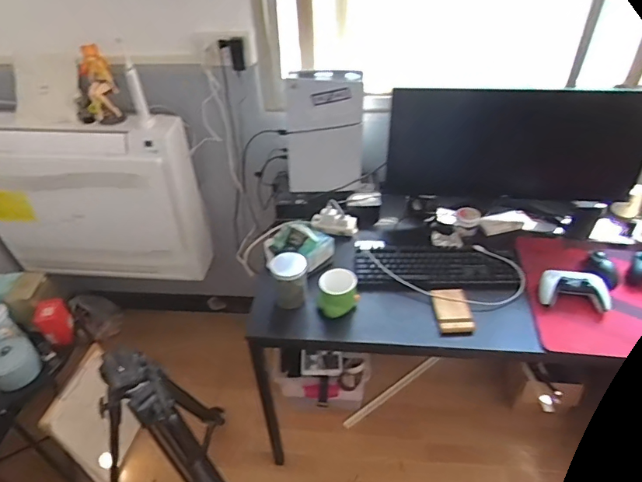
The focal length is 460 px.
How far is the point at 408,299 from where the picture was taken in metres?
1.21

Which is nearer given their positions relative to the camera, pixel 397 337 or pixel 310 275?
pixel 397 337

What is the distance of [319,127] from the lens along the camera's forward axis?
1342mm

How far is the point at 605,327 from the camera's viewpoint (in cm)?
117.1

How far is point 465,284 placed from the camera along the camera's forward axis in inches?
48.59

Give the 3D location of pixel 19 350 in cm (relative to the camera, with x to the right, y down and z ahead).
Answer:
(-86.6, 31.4, 133.5)

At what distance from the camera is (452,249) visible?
1.34 m

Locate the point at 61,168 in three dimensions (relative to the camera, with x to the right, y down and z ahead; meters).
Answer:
(-0.817, -0.228, 1.460)

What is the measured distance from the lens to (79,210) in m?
1.54

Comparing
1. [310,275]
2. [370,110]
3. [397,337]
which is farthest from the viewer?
[370,110]

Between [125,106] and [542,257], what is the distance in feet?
4.33

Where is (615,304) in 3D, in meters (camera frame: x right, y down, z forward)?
(0.760, 0.163, 1.197)

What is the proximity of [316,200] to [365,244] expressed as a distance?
21.1cm

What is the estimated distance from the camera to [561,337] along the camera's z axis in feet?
3.74

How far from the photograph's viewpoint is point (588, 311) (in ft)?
3.88

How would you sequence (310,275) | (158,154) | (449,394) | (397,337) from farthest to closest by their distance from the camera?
(449,394) → (158,154) → (310,275) → (397,337)

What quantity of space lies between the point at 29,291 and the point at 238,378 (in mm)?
977

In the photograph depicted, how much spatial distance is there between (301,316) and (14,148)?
1.05 meters

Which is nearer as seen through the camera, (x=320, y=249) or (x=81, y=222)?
(x=320, y=249)

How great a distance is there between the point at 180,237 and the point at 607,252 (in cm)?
133.9

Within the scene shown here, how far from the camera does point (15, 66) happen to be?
142.6 cm

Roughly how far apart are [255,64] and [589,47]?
0.95 m

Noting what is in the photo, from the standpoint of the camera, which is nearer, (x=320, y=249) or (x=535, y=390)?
(x=320, y=249)
